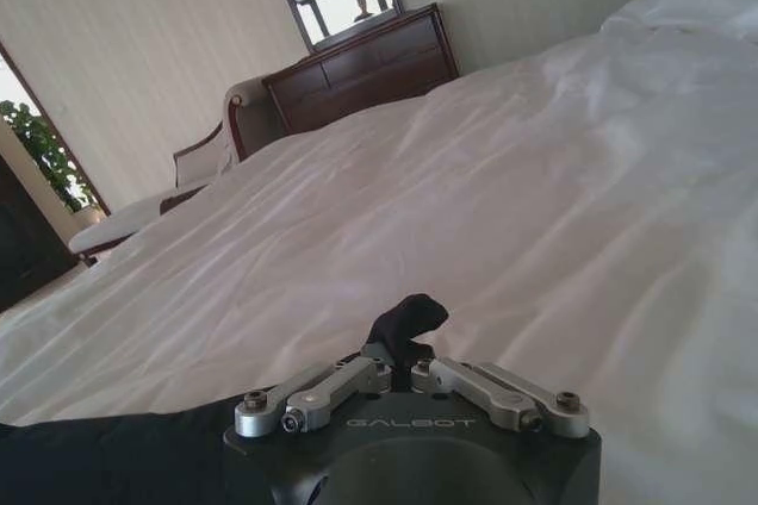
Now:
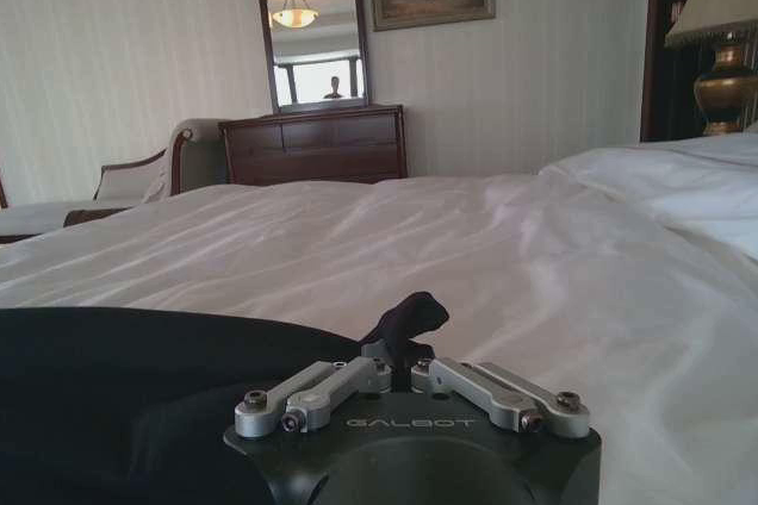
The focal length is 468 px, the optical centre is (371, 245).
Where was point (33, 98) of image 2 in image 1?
[97, 109]
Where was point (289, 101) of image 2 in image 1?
[321, 37]
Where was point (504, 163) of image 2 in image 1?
[562, 31]
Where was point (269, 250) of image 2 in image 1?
[343, 184]
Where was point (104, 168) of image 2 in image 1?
[175, 156]
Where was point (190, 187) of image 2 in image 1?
[254, 149]
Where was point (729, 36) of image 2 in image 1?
out of view
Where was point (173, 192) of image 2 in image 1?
[241, 158]
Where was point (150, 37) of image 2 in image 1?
[174, 15]
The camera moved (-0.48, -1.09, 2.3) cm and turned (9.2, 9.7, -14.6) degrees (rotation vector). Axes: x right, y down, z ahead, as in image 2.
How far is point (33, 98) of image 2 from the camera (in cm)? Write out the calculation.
Match in image 1: (97, 109)
Lens distortion: small
Without the rotation = (97, 109) rotated by (-9.2, -9.7, 14.6) degrees = (34, 98)
Parallax in x = 34 - 33 = 1 px, too small to triangulate
Depth: about 351.0 cm
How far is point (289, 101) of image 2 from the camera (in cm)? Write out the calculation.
Match in image 1: (321, 37)
Lens distortion: small
Without the rotation = (321, 37) rotated by (-9.2, -9.7, 14.6) degrees = (288, 102)
Parallax in x = 288 - 289 = -1 px, too small to triangulate
Depth: about 327.9 cm
